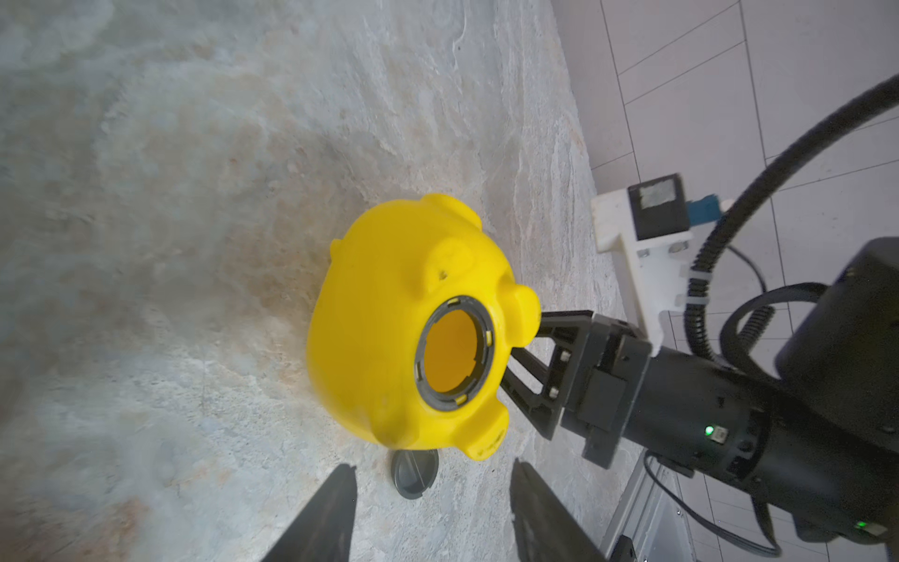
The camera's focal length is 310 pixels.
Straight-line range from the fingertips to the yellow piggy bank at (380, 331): 0.05 meters.
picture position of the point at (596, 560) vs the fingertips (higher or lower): Lower.
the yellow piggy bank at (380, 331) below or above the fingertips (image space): Above.
